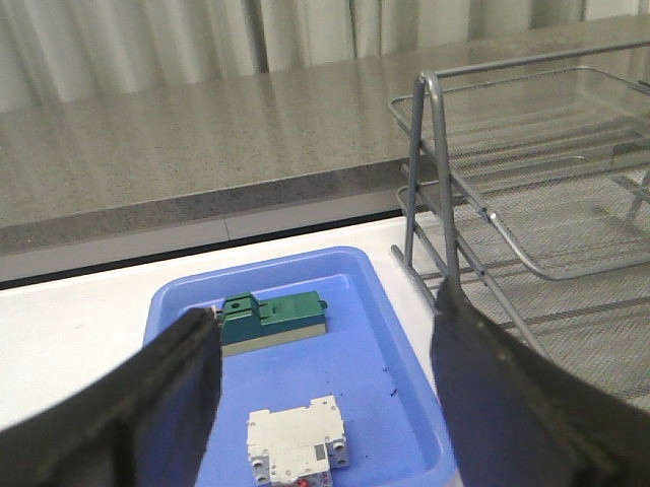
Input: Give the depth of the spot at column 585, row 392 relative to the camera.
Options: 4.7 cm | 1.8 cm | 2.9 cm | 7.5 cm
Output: 7.5 cm
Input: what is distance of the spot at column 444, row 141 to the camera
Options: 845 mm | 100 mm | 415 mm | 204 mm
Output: 415 mm
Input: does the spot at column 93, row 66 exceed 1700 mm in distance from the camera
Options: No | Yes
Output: No
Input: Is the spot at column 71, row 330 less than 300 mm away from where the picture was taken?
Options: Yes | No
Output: No
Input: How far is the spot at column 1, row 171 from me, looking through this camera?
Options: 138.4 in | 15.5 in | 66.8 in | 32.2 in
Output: 32.2 in
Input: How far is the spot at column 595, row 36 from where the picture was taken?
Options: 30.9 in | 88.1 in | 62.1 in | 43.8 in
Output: 43.8 in
